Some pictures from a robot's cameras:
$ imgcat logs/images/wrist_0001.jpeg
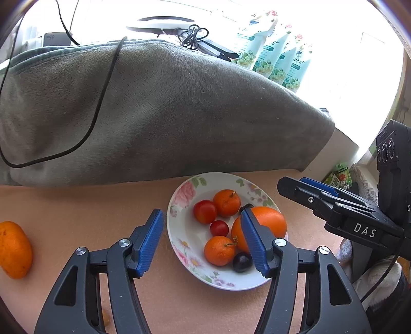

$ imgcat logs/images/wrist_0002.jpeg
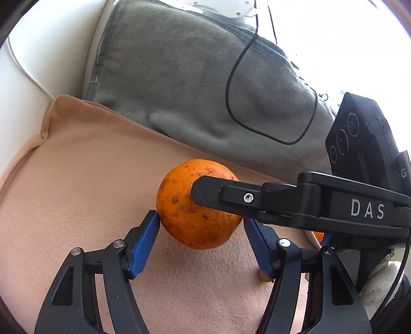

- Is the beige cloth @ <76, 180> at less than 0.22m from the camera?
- Yep
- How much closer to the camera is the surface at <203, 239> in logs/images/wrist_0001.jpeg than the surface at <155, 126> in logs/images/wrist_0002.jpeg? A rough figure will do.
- 0.03m
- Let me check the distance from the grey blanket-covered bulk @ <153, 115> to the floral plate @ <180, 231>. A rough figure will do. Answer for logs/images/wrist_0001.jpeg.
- 0.13m
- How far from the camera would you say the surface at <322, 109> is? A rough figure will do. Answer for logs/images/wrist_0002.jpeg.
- 0.20m
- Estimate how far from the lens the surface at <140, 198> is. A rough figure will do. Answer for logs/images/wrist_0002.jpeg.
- 0.15m
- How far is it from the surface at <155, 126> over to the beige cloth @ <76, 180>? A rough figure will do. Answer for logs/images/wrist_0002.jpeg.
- 0.14m
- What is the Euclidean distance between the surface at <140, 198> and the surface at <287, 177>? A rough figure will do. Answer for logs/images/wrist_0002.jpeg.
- 0.28m
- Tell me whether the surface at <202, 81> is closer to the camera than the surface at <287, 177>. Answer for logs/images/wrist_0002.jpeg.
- Yep
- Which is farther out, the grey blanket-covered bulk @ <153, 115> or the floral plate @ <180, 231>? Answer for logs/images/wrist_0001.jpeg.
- The floral plate
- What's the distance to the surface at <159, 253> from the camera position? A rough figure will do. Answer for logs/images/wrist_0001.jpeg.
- 0.17m
